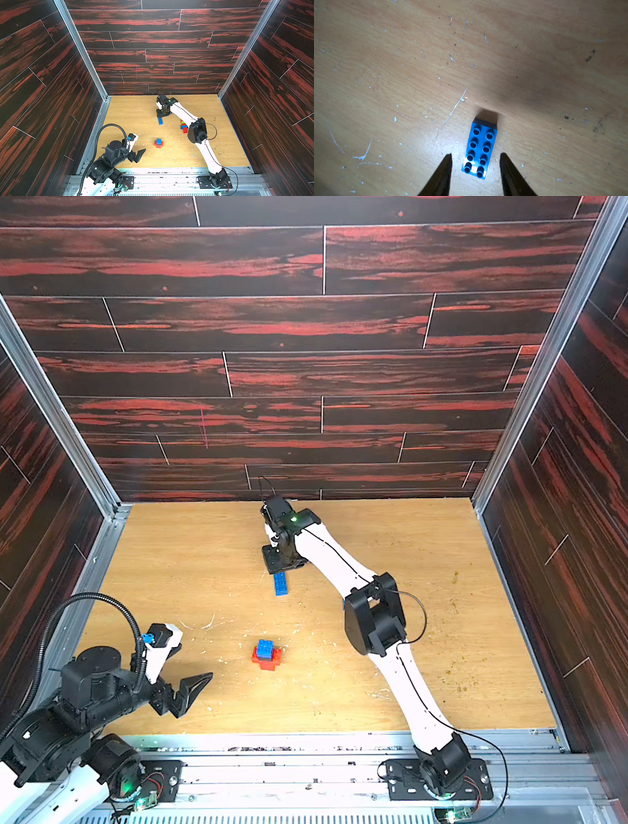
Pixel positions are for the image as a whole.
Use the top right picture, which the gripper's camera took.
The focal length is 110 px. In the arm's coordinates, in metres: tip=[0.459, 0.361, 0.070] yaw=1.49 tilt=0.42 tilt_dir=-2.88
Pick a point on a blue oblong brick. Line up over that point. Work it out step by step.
Blue oblong brick: at (481, 135)
Spot straight below the gripper: (477, 140)
Offset right in the picture: about 0.004 m
Offset up in the picture: about 0.005 m
Picture right, in the arm's axes = (cos(yaw), sin(yaw)) = (cos(1.49), sin(1.49)) = (0.081, 0.997)
Picture up, in the arm's axes = (-sin(yaw), cos(yaw)) = (-0.997, 0.081)
Move = offset right * picture right + offset up * picture up = 0.004 * (0.081, 0.997) + 0.005 * (-0.997, 0.081) = (-0.005, 0.004) m
New position = tip + move = (0.459, 0.361) + (-0.005, 0.004) = (0.454, 0.365) m
Distance to move = sqrt((-0.005)^2 + 0.004^2) = 0.006 m
Already lined up (within 0.02 m)? 0.006 < 0.02, so yes
